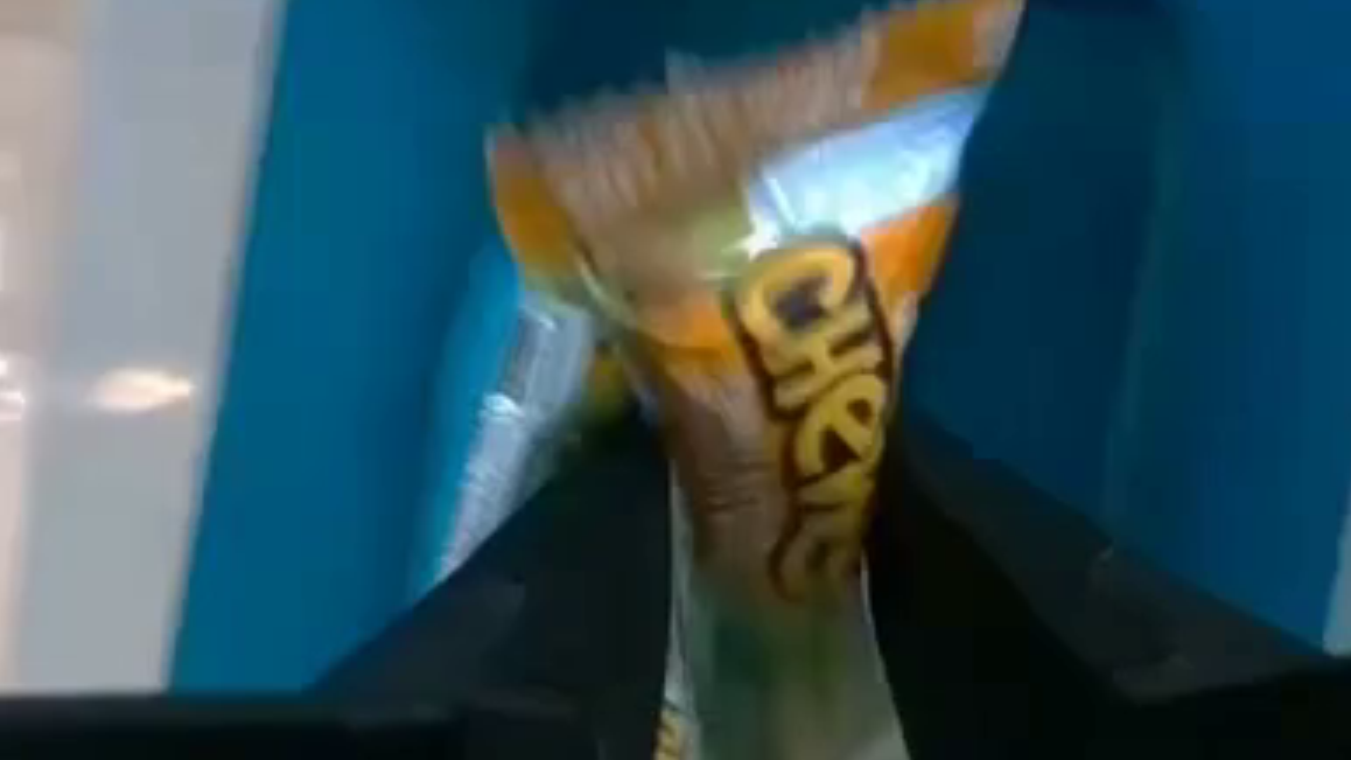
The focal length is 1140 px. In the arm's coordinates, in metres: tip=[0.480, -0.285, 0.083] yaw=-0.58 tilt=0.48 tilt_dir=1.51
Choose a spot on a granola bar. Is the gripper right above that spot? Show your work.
Granola bar: at (764, 334)
Spot straight below the gripper: (763, 443)
Error right in the picture ≈ 0.005 m
Error up in the picture ≈ 0.011 m
Picture right, in the arm's axes = (cos(yaw), sin(yaw)) = (cos(-0.58), sin(-0.58)) = (0.836, -0.548)
Picture up, in the arm's axes = (-sin(yaw), cos(yaw)) = (0.548, 0.836)
Move = error right * picture right + error up * picture up = 0.005 * (0.836, -0.548) + 0.011 * (0.548, 0.836) = (0.010, 0.006) m
Goal = tip + move = (0.480, -0.285) + (0.010, 0.006) = (0.490, -0.279) m
Length of the move = sqrt(0.010^2 + 0.006^2) = 0.012 m
Lined up (within 0.02 m)? 0.012 < 0.02, so yes
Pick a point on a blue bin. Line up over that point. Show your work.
Blue bin: at (1268, 320)
Spot straight below the gripper: (763, 443)
Error right in the picture ≈ 0.054 m
Error up in the picture ≈ 0.012 m
Picture right, in the arm's axes = (cos(yaw), sin(yaw)) = (cos(-0.58), sin(-0.58)) = (0.836, -0.548)
Picture up, in the arm's axes = (-sin(yaw), cos(yaw)) = (0.548, 0.836)
Move = error right * picture right + error up * picture up = 0.054 * (0.836, -0.548) + 0.012 * (0.548, 0.836) = (0.052, -0.020) m
Goal = tip + move = (0.480, -0.285) + (0.052, -0.020) = (0.532, -0.305) m
Length of the move = sqrt(0.052^2 + (-0.020)^2) = 0.056 m
Lined up to begin with (within 0.02 m)? 0.056 >= 0.02, so no
